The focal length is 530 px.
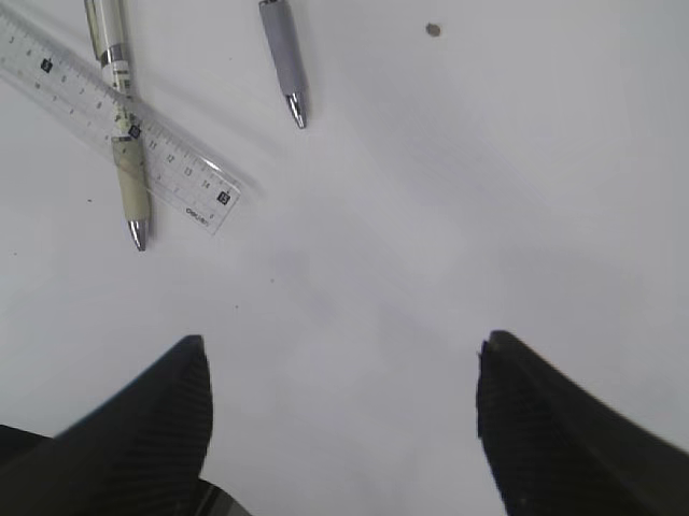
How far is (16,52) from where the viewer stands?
9.60 inches

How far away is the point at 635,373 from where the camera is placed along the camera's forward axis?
269 millimetres

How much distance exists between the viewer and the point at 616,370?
0.882 feet

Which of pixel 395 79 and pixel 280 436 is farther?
pixel 280 436

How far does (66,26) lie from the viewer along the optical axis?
9.61 inches

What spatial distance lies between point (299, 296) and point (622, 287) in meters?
0.158

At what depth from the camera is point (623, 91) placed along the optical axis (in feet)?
0.780

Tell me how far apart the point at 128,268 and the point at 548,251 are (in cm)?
20.9

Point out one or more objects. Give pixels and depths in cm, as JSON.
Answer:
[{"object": "ruler", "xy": [118, 135], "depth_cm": 24.3}]

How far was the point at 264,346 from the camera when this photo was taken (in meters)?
0.277

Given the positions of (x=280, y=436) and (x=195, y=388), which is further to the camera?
(x=280, y=436)

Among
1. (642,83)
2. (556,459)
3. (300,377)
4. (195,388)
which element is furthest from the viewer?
(300,377)

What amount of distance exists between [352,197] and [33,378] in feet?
0.660

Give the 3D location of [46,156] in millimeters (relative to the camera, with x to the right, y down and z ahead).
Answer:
(-146, -40, 259)

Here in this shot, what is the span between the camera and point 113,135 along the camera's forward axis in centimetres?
24.4

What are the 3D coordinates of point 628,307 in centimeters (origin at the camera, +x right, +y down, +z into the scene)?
(13.8, 3.4, 26.1)

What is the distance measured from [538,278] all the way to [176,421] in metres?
0.206

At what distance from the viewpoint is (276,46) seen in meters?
0.233
